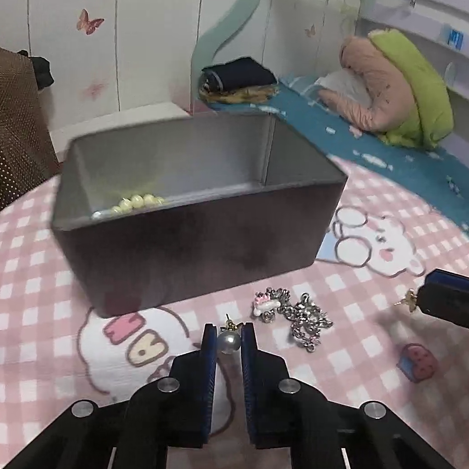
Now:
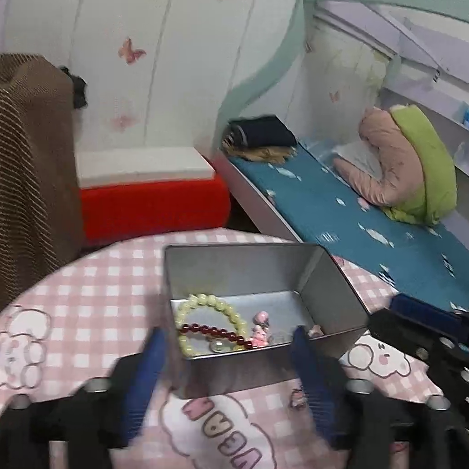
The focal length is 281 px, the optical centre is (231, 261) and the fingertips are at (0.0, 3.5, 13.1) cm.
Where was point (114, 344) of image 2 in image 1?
[39, 267]
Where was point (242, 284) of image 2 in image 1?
[188, 178]
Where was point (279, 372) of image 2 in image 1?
[236, 274]
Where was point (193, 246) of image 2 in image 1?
[105, 133]
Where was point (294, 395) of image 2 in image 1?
[257, 301]
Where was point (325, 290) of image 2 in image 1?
[286, 161]
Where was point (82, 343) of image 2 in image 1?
[9, 274]
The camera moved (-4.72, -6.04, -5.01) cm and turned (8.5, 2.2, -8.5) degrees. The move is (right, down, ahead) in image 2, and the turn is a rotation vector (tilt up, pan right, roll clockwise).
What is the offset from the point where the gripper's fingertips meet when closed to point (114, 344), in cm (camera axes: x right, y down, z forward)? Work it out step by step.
Match in image 1: (39, 267)
Lens distortion: too large to triangulate
Depth ≈ 20.9 cm
Right of the camera ≈ -9.6 cm
Down from the camera ≈ 6.7 cm
Offset = (right, down, depth) − fingertips = (-9.6, 6.7, 20.9) − (0.0, 3.5, 13.1) = (-9.6, 3.2, 7.8) cm
Between the fingers? no
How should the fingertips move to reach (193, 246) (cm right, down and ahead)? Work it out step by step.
Match in image 1: (105, 133)
Lens distortion: too large to triangulate
Depth ≈ 21.2 cm
Right of the camera = (x − centre x) × depth / focal length = (193 − 231) × 21.2 / 281 = -2.9 cm
Down from the camera = (y − centre y) × depth / focal length = (246 − 261) × 21.2 / 281 = -1.1 cm
Offset = (right, down, depth) − fingertips = (-2.9, -1.1, 21.2) − (0.0, 3.5, 13.1) = (-2.9, -4.6, 8.1) cm
Between the fingers? no
